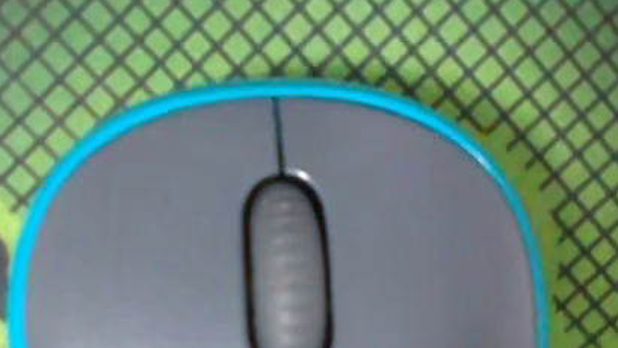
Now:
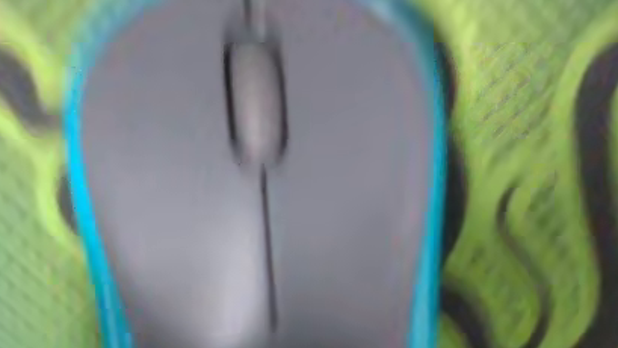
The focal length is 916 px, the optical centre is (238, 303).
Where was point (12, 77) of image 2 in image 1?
out of view
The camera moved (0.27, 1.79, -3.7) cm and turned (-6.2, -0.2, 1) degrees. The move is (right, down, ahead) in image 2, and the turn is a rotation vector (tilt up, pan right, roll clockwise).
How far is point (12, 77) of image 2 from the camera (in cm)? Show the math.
Same point in image 1: out of view, so can't triangulate
Depth: about 16.4 cm
